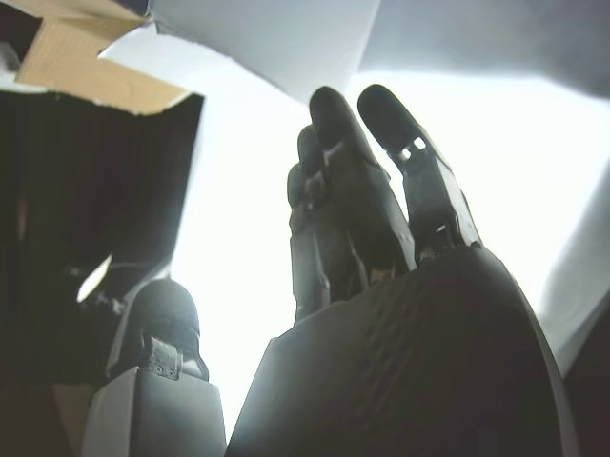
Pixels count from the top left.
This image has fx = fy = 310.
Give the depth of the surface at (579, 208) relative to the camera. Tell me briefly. It's 22.9 cm away.
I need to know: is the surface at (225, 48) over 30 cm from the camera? No
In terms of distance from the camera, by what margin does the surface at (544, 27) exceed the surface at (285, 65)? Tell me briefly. The surface at (544, 27) is 7.0 cm farther back.
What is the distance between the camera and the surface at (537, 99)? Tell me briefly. It's roughly 25.1 cm from the lens.
